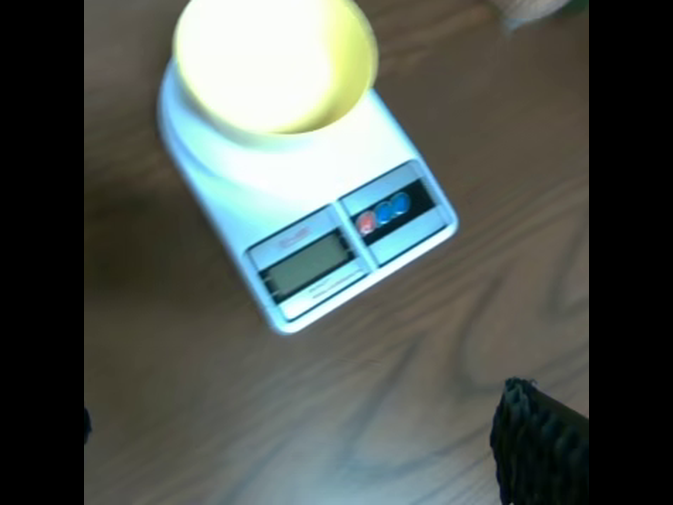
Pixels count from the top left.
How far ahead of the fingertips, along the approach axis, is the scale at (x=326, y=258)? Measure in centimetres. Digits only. 20.2
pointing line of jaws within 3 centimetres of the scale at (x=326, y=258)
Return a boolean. false
